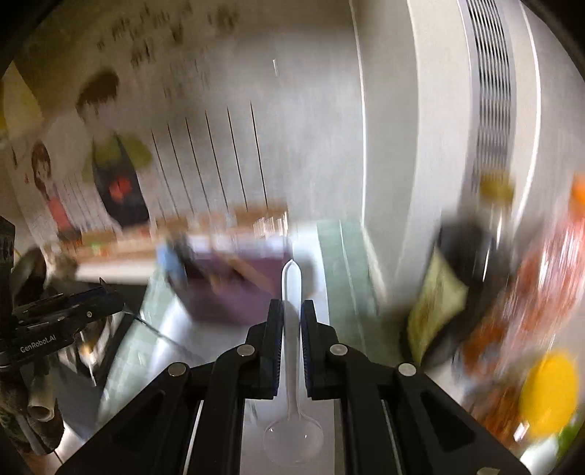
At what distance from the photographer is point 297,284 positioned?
12.1cm

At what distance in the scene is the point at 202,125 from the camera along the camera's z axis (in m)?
0.33

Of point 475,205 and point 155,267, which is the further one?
point 155,267

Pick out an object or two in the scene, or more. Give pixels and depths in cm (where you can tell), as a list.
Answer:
- purple box (233, 288): 27.5 cm
- pale counter (172, 329): 34.6 cm
- white appliance (449, 128): 14.8 cm
- clear plastic spoon (291, 369)

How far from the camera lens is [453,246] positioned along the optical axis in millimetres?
152

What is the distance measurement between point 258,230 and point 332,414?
1.185ft

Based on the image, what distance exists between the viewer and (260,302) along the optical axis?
0.936 ft

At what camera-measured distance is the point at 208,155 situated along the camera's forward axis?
0.37 metres

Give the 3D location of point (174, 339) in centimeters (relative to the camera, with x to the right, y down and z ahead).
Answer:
(-20.4, 15.9, 33.0)

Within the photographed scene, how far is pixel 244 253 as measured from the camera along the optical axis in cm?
34.0

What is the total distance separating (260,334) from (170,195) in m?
0.43

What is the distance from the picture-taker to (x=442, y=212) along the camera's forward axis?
0.20 metres

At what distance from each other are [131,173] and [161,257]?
241 mm

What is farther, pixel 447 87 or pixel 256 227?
pixel 256 227

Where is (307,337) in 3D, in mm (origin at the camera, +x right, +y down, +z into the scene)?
(6, 36, 85)

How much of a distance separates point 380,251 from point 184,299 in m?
0.31

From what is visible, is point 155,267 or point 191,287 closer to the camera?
point 191,287

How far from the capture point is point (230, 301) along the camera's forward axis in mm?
292
